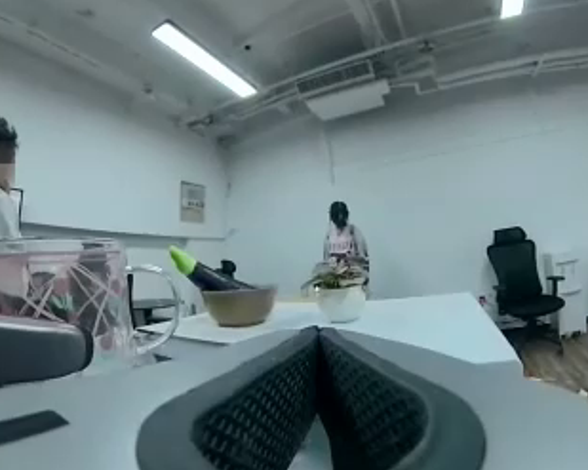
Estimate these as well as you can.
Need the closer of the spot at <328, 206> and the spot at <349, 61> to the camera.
The spot at <349, 61> is the nearer one.
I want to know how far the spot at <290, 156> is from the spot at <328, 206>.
It's about 0.98 metres.
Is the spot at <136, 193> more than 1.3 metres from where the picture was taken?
Yes
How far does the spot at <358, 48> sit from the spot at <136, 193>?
Just about 3.30 metres.
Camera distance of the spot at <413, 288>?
Depth: 3.21 metres.
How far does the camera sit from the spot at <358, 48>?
The depth is 3.05 metres.
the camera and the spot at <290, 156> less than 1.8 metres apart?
No
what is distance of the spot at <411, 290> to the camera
Somewhere near 3.22 metres.
